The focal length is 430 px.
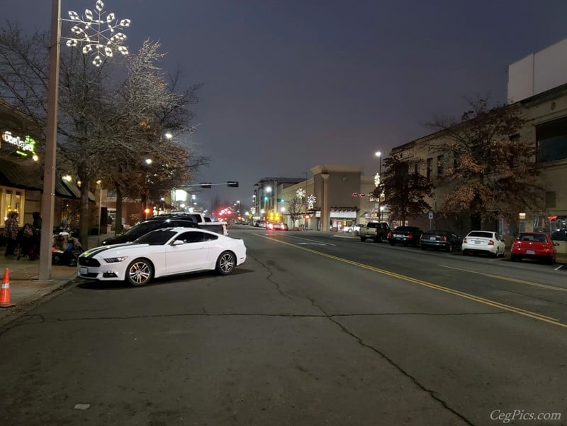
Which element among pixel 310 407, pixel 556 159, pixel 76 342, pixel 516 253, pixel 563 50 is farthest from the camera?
pixel 563 50

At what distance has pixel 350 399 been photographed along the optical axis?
4266mm

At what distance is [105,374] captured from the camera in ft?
16.0

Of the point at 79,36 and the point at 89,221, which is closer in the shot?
the point at 79,36

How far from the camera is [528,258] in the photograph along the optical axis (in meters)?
22.1

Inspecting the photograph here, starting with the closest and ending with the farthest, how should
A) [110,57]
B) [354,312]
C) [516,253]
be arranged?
[354,312], [110,57], [516,253]

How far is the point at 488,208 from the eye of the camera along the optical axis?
100ft

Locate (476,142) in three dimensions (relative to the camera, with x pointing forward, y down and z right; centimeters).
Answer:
(2944, -481, 1316)

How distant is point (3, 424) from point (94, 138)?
13.2m

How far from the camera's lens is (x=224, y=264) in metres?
13.2

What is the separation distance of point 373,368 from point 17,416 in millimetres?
3691

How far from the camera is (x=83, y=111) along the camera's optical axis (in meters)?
15.3

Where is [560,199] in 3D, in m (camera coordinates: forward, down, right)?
(27.44, -0.88, 17.58)

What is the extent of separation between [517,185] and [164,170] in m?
22.1

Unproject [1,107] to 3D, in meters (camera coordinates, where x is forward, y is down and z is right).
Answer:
(18.38, -4.48, -12.02)

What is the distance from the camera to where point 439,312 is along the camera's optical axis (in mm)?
8297

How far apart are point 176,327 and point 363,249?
1995cm

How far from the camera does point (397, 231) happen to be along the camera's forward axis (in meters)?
32.9

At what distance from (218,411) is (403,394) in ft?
6.14

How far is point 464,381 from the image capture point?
4777 mm

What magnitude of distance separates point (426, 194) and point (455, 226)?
4.71m

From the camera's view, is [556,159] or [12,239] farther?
[556,159]

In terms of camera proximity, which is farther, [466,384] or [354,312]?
[354,312]
